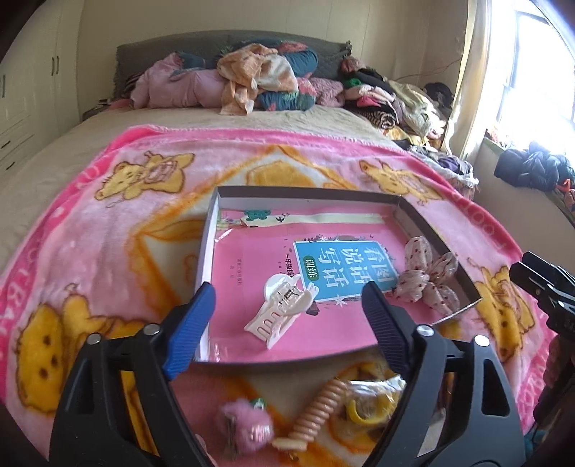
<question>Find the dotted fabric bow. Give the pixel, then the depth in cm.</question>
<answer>(x=425, y=276), 20.9 cm</answer>
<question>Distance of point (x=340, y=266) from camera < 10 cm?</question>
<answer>no</answer>
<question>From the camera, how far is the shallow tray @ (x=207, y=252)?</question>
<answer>20.8 cm</answer>
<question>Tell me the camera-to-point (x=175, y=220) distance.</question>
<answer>27.3 cm</answer>
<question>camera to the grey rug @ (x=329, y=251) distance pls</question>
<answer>I'd need a view that shows the grey rug, and this one doesn't.</answer>
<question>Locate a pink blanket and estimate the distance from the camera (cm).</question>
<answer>(x=106, y=233), 23.1 cm</answer>
